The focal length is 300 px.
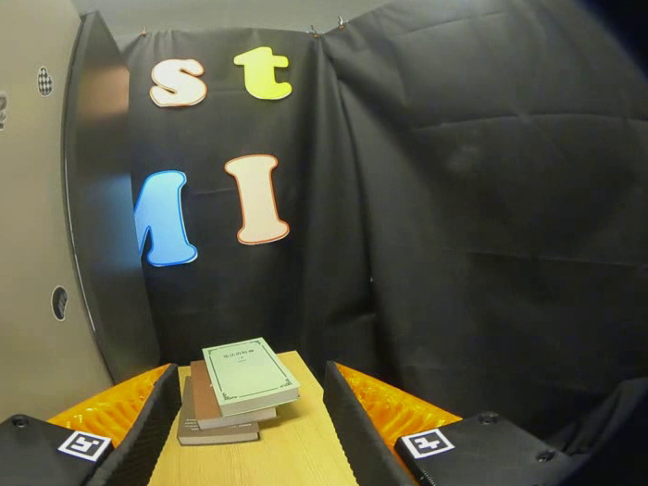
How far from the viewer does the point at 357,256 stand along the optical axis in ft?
2.867

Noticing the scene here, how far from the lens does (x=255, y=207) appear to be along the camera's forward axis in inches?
32.14

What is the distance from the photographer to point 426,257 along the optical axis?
750mm

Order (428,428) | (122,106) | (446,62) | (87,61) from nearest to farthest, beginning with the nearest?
(428,428) < (87,61) < (122,106) < (446,62)

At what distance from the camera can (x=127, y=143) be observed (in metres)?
0.523

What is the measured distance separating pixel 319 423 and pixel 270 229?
59.1 cm

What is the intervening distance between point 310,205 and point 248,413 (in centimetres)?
64.6

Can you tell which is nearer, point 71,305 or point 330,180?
point 71,305

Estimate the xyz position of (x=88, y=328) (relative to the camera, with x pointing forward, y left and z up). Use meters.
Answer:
(0.277, 0.296, -0.129)

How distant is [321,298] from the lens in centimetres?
88.8

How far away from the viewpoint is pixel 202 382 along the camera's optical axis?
529 mm

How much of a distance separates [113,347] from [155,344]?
0.937 feet

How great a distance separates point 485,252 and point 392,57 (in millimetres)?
673

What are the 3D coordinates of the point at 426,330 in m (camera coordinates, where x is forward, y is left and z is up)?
(0.750, -0.291, -0.264)

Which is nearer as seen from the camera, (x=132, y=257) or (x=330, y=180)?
(x=132, y=257)

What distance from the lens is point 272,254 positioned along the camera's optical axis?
2.765ft

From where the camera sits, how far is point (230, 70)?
0.789 m

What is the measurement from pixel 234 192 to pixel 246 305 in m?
0.370

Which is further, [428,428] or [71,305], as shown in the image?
[71,305]

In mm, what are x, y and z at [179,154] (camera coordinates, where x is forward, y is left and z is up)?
(718, 391, 288)

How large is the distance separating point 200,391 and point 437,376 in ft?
2.034

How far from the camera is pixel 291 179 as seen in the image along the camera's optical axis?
86.3cm

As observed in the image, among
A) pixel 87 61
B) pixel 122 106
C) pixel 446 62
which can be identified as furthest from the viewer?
pixel 446 62
